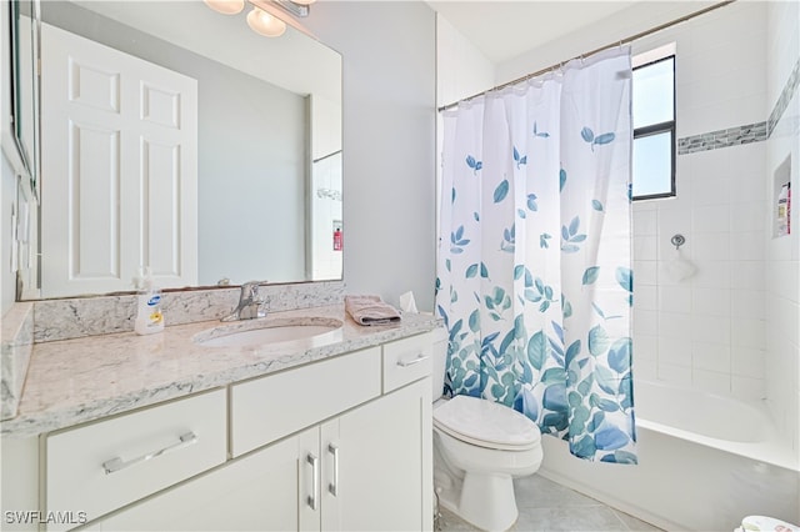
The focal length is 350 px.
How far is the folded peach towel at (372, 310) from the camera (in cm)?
116.6
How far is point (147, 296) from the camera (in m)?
0.949
